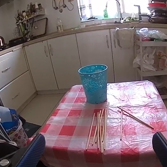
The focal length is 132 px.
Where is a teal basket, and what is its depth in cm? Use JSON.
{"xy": [93, 86], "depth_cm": 57.5}
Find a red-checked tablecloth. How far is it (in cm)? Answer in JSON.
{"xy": [74, 125], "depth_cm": 50.0}
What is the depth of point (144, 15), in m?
1.091
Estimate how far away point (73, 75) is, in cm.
157.1
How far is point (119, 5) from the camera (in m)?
1.432
